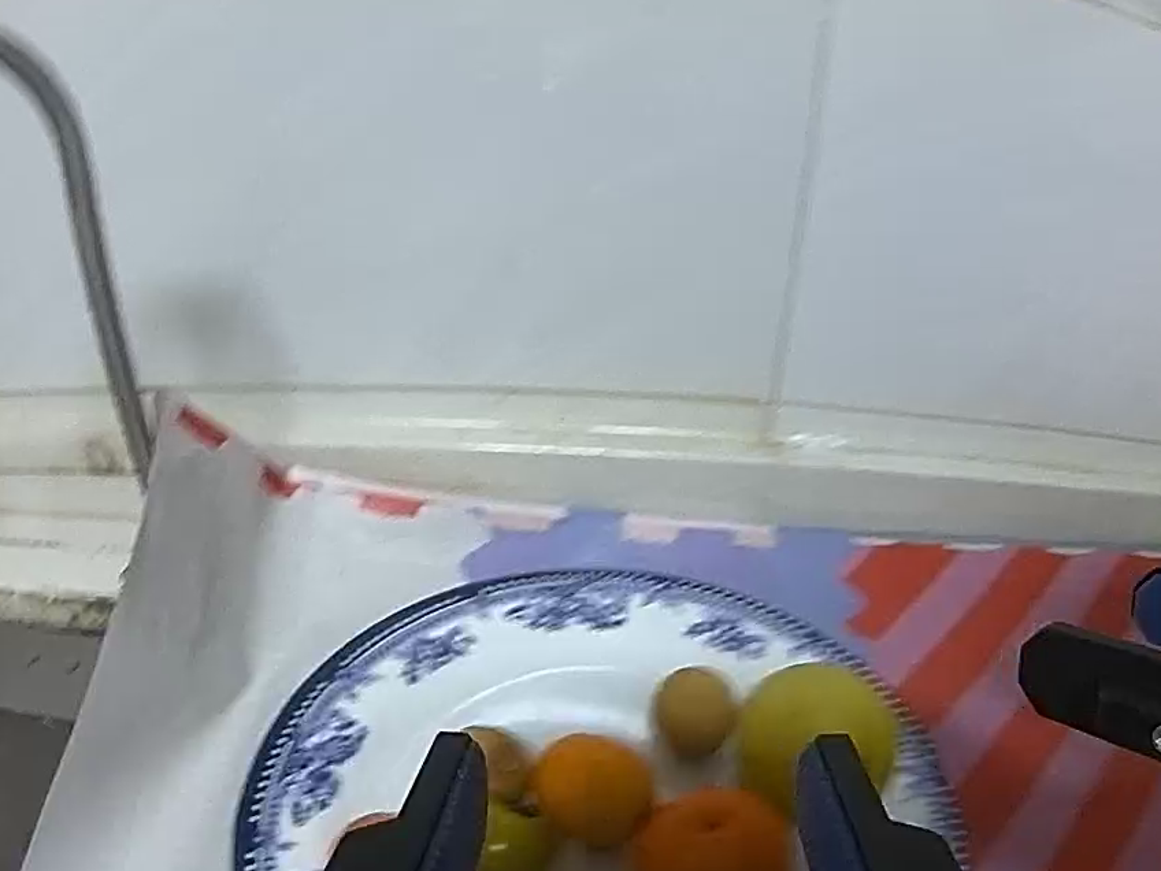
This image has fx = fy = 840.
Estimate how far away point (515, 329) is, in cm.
31.9
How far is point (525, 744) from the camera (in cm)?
26.7
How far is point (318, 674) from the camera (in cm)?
26.8
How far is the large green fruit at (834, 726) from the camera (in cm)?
24.9
